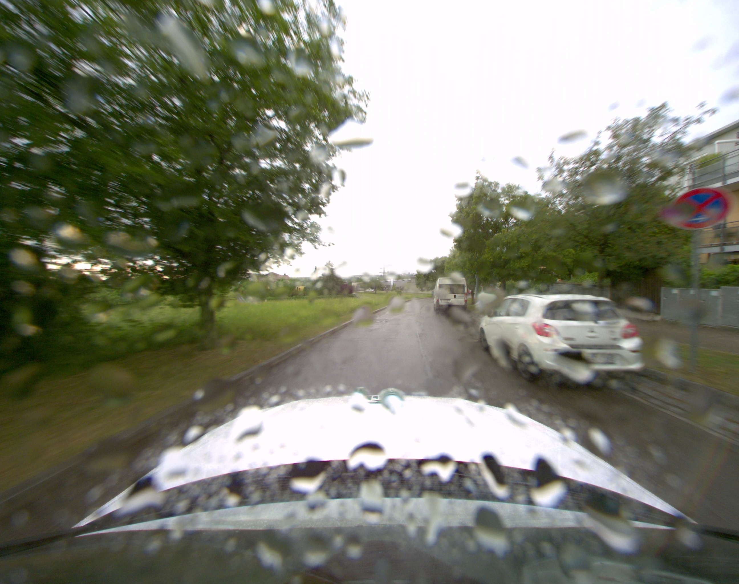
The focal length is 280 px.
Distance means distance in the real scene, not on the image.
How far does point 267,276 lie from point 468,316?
42.3ft

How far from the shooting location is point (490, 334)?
656 centimetres

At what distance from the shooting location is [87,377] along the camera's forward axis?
460 cm

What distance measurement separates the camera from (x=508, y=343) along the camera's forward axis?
5.50 m

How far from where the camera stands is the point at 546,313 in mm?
4472

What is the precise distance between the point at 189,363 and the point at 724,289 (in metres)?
15.0

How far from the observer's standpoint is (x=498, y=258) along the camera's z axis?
12.4 m

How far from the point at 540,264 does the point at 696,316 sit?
16.7 ft

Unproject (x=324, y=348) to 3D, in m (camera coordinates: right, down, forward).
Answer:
(-1.41, 1.59, 7.69)

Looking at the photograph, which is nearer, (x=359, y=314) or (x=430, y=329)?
(x=430, y=329)

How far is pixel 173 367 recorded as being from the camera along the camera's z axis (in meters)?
5.21

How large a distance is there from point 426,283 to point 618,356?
59.1 meters

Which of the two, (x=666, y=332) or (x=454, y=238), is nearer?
(x=666, y=332)

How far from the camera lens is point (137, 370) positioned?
5.08 m

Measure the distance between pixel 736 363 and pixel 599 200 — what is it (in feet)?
11.3

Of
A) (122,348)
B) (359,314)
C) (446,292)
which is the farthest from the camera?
(446,292)

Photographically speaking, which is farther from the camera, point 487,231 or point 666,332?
point 487,231

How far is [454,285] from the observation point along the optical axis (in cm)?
1866

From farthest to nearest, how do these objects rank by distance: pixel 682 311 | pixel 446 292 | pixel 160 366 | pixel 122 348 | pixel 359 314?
1. pixel 446 292
2. pixel 359 314
3. pixel 682 311
4. pixel 122 348
5. pixel 160 366

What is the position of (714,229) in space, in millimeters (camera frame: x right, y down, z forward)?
(15229, -2717, 12412)

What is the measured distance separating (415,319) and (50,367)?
13.3 metres

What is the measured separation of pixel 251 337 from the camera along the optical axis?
8169mm

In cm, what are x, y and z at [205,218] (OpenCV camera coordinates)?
(-344, -144, 564)
